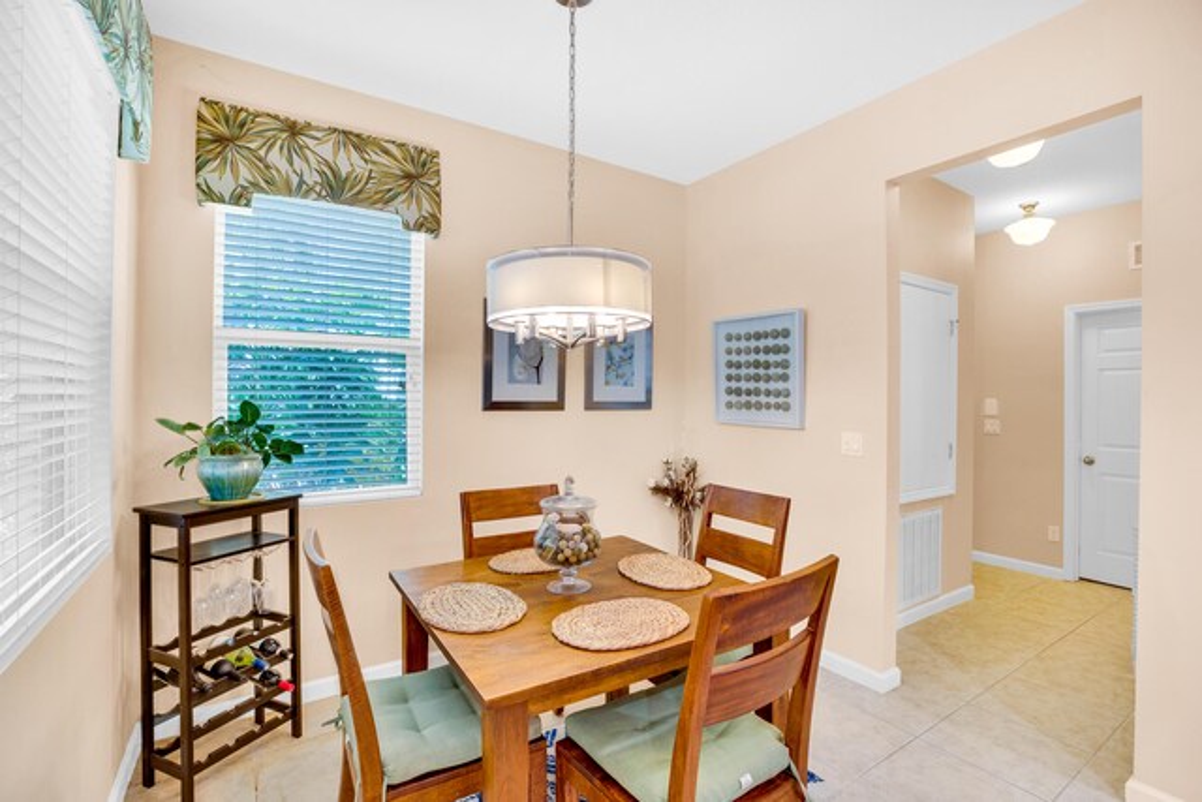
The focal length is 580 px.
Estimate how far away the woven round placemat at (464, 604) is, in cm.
165.6
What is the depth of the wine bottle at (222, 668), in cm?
211.9
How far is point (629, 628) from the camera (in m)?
1.55
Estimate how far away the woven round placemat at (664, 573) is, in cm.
199.8
